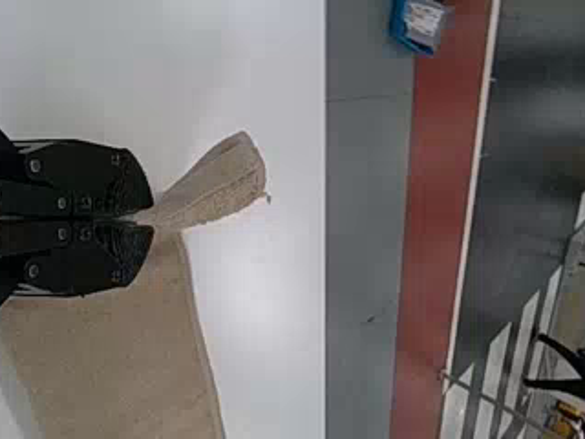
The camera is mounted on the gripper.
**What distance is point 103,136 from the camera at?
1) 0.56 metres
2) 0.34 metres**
2)

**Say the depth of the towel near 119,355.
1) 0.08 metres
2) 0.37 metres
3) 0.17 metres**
2)

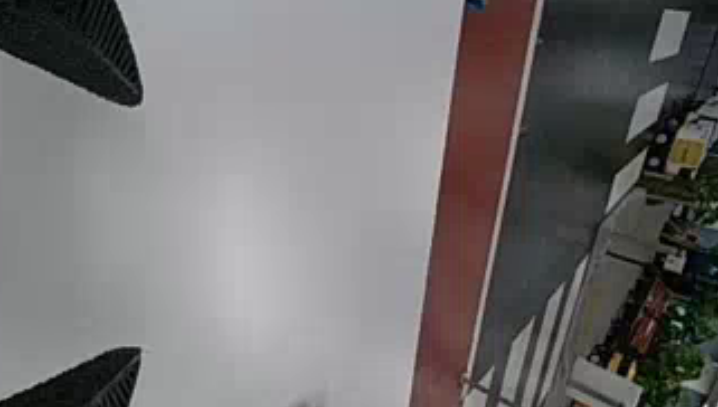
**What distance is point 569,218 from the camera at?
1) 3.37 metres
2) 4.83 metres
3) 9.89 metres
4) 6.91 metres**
2)

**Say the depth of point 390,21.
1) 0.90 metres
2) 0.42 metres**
2)

